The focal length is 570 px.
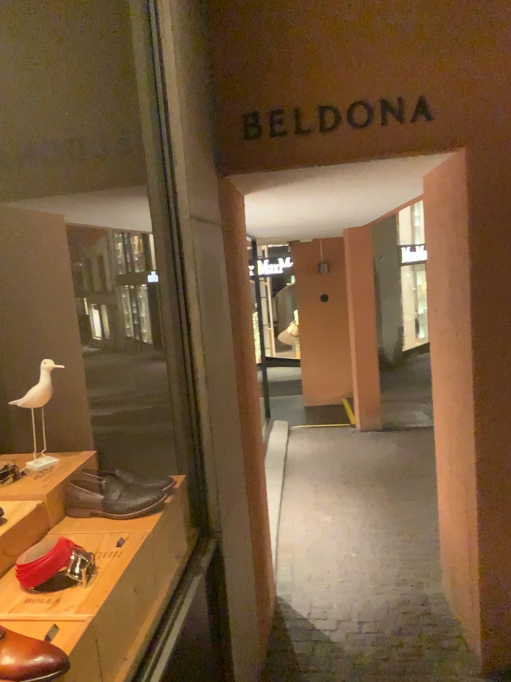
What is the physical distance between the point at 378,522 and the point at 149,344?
289cm

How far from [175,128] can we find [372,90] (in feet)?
2.80

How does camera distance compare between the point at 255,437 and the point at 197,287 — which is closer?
the point at 197,287

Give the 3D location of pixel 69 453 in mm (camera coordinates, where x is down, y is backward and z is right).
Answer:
(379, -1804, -589)

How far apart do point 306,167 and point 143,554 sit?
59.7 inches

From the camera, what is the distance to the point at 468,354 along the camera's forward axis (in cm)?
232

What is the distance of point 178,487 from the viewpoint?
1723 millimetres

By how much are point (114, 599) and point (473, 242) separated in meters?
1.73

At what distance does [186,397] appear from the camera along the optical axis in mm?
1762

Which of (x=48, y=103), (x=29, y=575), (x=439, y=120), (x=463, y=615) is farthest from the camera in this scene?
(x=463, y=615)

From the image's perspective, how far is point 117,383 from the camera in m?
1.78

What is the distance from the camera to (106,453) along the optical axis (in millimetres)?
1808

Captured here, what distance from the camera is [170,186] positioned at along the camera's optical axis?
166cm

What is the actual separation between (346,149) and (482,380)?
1.05 meters

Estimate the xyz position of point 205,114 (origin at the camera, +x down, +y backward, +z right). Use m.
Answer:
(-0.81, -2.09, -0.18)

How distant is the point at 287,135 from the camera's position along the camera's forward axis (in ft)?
7.02

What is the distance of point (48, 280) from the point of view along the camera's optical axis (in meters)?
1.76

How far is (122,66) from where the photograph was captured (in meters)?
1.65

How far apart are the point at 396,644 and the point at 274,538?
1.34 metres

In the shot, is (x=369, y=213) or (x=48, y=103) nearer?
(x=48, y=103)

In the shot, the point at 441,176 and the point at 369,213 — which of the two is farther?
the point at 369,213

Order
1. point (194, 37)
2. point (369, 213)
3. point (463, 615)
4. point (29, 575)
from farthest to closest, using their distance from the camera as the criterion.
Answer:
1. point (369, 213)
2. point (463, 615)
3. point (194, 37)
4. point (29, 575)

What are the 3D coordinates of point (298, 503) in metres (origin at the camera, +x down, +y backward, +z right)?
(1.35, -4.50, 0.35)
